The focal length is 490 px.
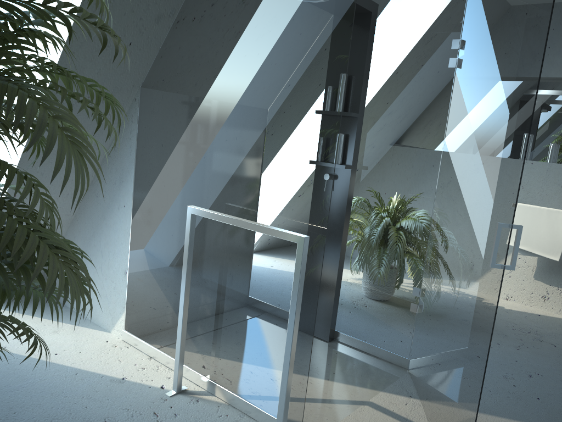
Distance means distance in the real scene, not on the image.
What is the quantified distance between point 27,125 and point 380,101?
2172 mm

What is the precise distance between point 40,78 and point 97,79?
25 centimetres

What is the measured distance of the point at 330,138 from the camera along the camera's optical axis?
5.80ft

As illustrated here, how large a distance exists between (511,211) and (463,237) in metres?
0.46

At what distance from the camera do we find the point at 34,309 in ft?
3.51

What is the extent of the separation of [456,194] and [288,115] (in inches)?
34.6

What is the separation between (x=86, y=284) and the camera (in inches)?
43.2

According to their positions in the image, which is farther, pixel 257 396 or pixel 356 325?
pixel 356 325

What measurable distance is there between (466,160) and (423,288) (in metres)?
0.79

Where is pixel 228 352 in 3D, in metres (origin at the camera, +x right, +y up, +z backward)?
(-0.23, -0.63, -2.16)

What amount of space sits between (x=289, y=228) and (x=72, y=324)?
64.4 inches

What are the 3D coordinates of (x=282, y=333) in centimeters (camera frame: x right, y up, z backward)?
(1, -49, -196)

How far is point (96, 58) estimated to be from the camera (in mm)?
2201

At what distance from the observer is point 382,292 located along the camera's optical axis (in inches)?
110

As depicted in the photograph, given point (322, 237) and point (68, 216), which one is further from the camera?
point (68, 216)

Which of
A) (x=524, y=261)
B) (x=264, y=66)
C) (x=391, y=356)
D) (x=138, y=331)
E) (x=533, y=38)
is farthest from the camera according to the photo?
(x=524, y=261)

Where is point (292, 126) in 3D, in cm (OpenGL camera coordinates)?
(4, 32, -188)

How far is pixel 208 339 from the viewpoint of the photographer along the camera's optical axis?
224cm

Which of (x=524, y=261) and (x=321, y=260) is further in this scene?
(x=524, y=261)

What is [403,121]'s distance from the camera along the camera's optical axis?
2.66 metres

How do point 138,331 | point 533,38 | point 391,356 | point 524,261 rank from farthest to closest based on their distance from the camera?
point 524,261 → point 391,356 → point 138,331 → point 533,38

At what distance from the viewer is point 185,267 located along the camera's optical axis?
2.12 m

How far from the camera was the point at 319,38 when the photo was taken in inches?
70.0
